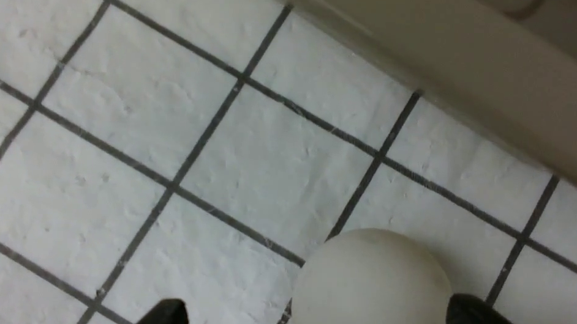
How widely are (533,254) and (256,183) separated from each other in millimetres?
84

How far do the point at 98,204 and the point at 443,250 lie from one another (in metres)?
0.101

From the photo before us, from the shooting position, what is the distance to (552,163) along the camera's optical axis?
7.8 cm

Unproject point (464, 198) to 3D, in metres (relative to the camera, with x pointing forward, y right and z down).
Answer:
(0.163, 0.052, 0.011)

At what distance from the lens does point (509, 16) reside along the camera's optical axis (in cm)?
17.3

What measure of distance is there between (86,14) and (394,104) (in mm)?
98

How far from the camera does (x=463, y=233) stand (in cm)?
16.1

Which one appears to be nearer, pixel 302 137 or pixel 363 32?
pixel 363 32

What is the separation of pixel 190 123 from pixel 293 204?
3.9 centimetres

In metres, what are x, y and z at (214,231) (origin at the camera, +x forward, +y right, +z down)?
(0.160, -0.021, 0.020)

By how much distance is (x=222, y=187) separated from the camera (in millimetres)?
163

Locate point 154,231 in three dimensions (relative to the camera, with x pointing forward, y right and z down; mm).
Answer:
(160, -39, 20)

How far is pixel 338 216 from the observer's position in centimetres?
16.2

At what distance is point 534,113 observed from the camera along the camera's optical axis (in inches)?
3.02

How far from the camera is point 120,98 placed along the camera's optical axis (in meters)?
0.169

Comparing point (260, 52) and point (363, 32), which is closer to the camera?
point (363, 32)

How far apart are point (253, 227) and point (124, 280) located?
0.130 ft

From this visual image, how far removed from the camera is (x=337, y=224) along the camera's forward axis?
0.161 m

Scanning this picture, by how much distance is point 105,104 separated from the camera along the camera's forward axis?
168mm

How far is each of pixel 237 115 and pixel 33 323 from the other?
0.268 feet

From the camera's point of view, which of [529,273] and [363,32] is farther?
[529,273]
